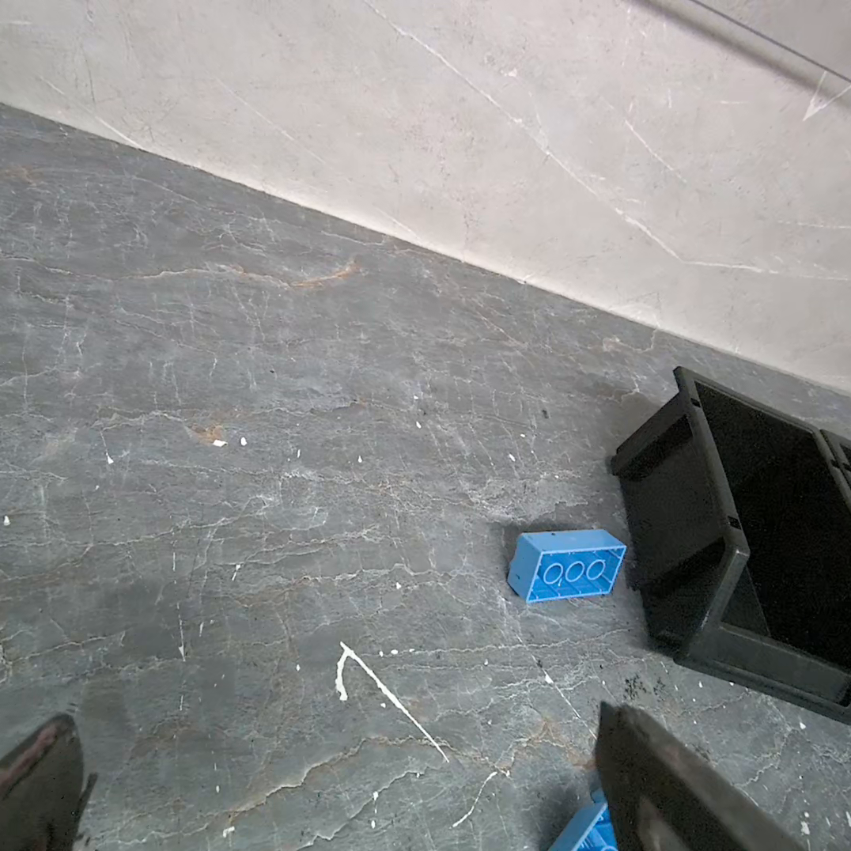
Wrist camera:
<question>How far is the black bin at pixel column 763, row 575 laterally from where the fingertips are in m? Positive means right.</question>
<answer>+0.298</answer>
<question>What's the distance between the gripper's fingertips and the blue lego at pixel column 563, row 565 in m?</question>
<answer>0.246</answer>
<question>Measure how far the white scratch at pixel column 346, row 654 is from the gripper's fingertips. (in m)</question>
<answer>0.172</answer>
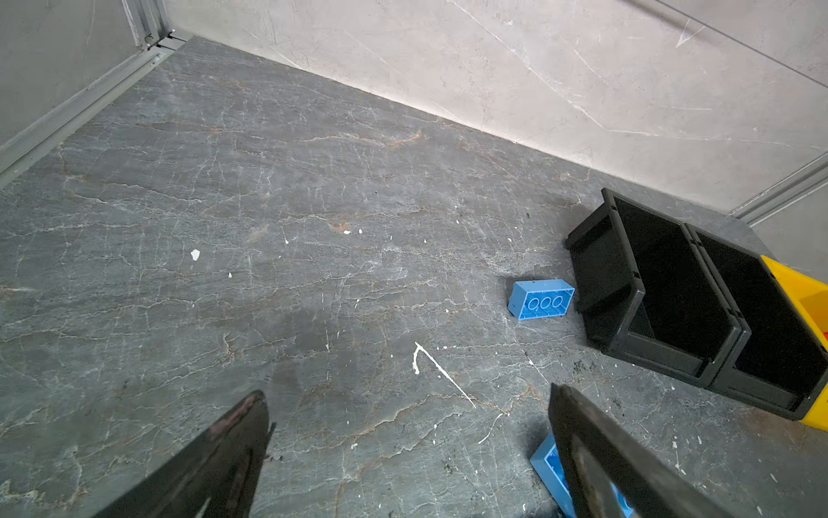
<question>How far is the black bin at pixel column 660, row 317 laterally from where the fingertips are in m? Count right as positive.</question>
<answer>+0.304</answer>
<question>What's the distance between the gripper's fingertips and the white scratch at pixel column 418, row 349 in m?</question>
<answer>0.166</answer>
<question>Measure how far the blue lego at pixel column 539, row 299 is from the gripper's fingertips. (in m)</question>
<answer>0.240</answer>
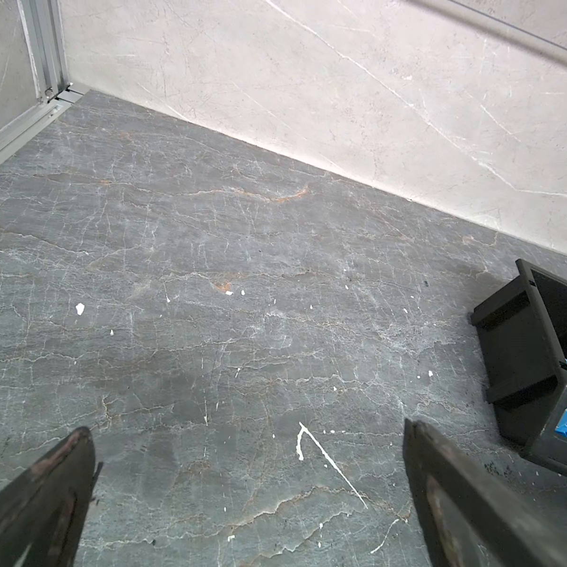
<question>How far is the black bin at pixel column 542, row 322 laterally from where the fingertips are in m? Positive means right.</question>
<answer>+0.265</answer>
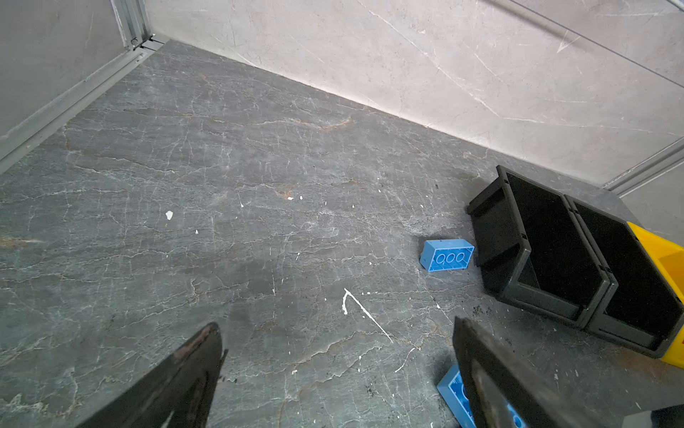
<question>How far is the blue lego at pixel column 445, row 254 laterally from where the fingertips are in m? Use signs: + is right.</question>
<answer>+0.134</answer>
